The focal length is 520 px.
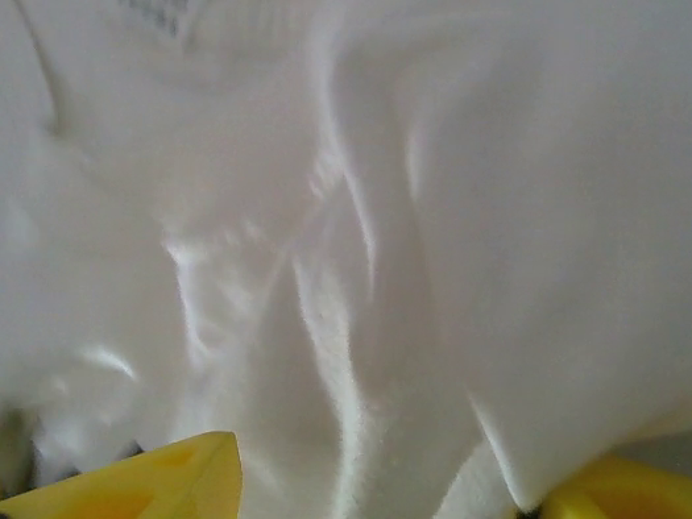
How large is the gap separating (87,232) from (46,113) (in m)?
0.042

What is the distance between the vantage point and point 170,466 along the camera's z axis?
0.255 feet

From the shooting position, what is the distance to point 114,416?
6.18 inches

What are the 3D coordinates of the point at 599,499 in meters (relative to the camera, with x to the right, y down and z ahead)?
(0.034, 0.032, 0.068)

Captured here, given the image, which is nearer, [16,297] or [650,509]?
[650,509]

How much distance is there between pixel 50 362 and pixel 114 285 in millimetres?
34

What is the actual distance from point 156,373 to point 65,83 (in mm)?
96

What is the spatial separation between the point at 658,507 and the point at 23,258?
0.591 feet

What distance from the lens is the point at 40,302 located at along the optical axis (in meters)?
0.166

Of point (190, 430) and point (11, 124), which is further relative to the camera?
point (11, 124)

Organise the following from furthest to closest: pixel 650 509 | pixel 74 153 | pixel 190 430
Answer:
pixel 74 153 → pixel 190 430 → pixel 650 509

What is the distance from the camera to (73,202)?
16.7 cm

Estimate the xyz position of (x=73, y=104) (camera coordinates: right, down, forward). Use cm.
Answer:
(-8.6, -4.9, 16.5)

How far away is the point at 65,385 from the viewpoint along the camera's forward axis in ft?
0.542

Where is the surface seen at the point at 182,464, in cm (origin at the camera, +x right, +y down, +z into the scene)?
(-2.5, 3.1, 7.9)

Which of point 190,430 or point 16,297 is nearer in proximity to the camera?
point 190,430

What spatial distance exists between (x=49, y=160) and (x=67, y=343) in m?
0.060

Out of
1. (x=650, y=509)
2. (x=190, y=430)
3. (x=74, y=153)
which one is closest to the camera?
(x=650, y=509)

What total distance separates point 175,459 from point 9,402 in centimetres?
12.6

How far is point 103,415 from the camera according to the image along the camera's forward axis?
0.158m

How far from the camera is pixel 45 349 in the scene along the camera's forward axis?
0.543 ft

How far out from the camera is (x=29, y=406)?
0.565 feet

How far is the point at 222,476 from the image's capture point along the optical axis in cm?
8.4
